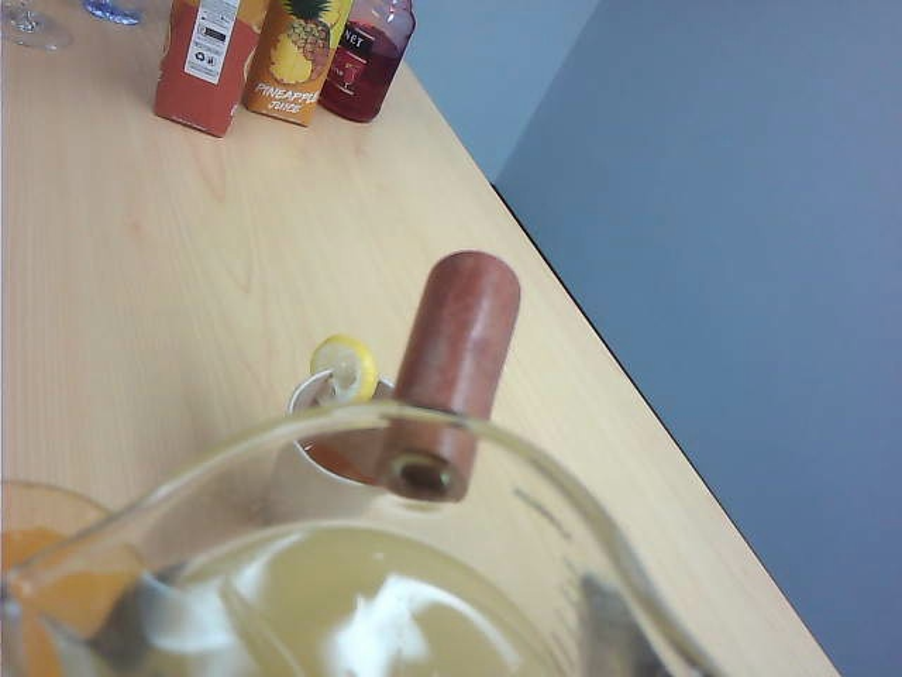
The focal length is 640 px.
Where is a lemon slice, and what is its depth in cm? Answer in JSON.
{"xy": [343, 356], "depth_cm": 35.0}
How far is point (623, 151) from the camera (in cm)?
204.4
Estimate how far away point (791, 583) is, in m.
1.563
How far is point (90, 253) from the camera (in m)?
0.455
